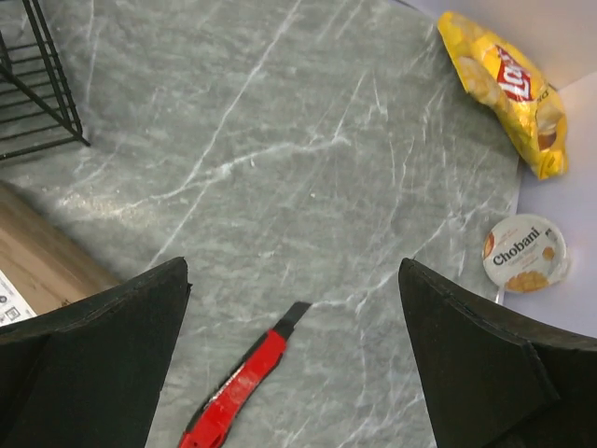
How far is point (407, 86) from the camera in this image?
0.464 metres

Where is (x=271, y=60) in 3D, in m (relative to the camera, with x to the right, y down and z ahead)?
(-0.039, -0.188, 0.425)

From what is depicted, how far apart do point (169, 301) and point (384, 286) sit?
33.7 centimetres

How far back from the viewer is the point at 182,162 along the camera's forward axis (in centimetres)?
39.1

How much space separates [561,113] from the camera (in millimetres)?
475

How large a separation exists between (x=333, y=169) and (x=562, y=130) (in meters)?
0.315

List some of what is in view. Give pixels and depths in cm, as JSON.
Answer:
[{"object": "yellow chips bag", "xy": [504, 89], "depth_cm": 41.7}, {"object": "Chobani cup", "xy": [525, 252], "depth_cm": 43.0}, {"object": "knife", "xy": [244, 380], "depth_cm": 36.5}]

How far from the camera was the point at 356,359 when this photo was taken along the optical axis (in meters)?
0.416

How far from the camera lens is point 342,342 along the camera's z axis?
41.4 centimetres

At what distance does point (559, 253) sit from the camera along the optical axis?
396 millimetres

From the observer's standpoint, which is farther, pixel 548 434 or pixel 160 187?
pixel 160 187

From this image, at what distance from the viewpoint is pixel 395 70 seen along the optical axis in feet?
1.516

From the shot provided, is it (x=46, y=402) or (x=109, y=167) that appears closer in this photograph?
(x=46, y=402)

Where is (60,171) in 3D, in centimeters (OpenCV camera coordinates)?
(-24.5, -5.1, 36.2)

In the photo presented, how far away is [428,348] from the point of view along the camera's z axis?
115 mm

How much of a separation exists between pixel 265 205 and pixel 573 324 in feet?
1.223

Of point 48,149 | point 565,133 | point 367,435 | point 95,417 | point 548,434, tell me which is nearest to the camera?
point 548,434

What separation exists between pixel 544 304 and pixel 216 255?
400mm
